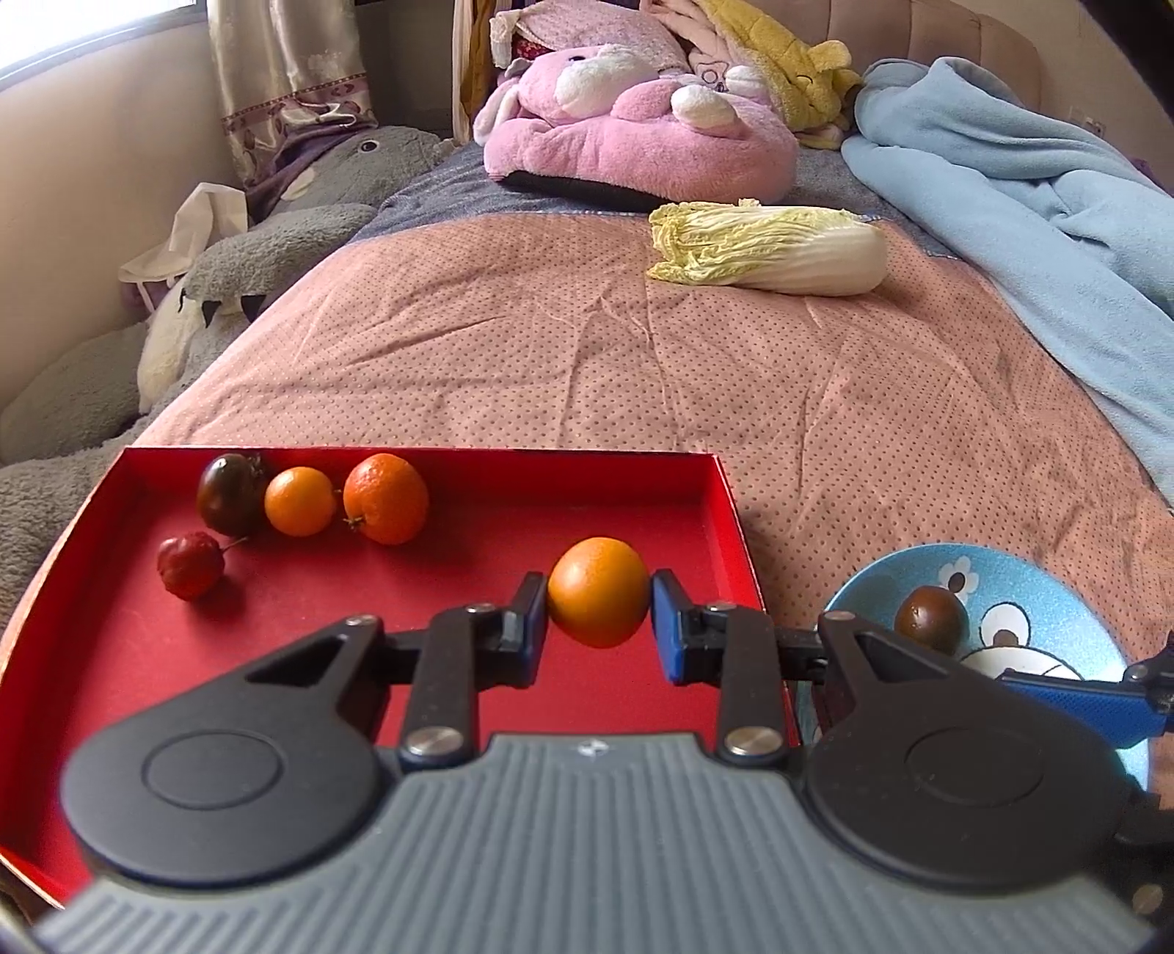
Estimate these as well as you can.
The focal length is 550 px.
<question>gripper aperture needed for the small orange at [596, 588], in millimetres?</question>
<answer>28</answer>
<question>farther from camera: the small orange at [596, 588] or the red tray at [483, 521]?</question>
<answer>red tray</answer>
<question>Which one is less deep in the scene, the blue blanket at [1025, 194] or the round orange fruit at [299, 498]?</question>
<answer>round orange fruit</answer>
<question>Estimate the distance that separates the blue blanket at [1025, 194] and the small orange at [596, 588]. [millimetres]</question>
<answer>820</answer>
